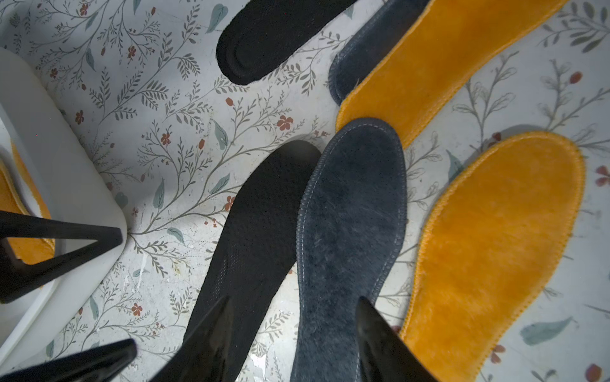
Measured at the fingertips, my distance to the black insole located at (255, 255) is 0.112 metres.
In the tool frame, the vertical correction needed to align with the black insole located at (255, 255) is 0.054 metres down.
